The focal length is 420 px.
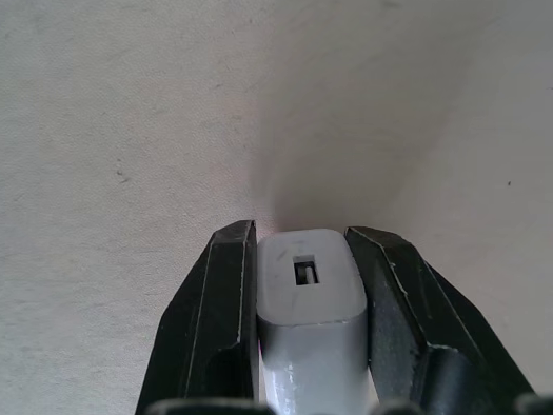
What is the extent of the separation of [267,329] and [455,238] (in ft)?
0.201

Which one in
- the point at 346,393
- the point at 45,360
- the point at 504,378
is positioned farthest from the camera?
the point at 45,360

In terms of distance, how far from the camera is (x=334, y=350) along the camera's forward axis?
0.257 feet

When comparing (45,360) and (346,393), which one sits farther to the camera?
(45,360)

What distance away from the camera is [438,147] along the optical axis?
0.101m

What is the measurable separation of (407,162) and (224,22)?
5.4 cm

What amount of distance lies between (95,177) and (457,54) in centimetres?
9.2

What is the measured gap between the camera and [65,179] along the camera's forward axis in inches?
4.10

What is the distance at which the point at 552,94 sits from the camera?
0.098 metres

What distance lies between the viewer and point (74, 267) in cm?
11.4

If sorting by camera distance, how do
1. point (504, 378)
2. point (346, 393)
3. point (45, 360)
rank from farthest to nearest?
1. point (45, 360)
2. point (346, 393)
3. point (504, 378)

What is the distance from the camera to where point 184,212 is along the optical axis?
0.108 m

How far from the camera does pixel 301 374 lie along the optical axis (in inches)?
3.15

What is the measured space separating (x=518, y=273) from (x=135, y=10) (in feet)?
0.391

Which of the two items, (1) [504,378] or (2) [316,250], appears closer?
(1) [504,378]

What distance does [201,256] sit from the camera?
80 millimetres

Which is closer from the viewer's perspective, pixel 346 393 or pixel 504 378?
pixel 504 378

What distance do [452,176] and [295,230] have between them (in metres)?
0.042

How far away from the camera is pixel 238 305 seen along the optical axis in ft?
0.220

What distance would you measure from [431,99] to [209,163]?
0.055 meters

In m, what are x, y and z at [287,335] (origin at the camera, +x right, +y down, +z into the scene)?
(0.002, 0.023, 0.076)

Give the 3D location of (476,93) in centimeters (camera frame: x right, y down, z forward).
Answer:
(4.7, -2.7, 9.6)

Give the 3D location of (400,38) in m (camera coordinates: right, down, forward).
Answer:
(0.028, -0.038, 0.092)
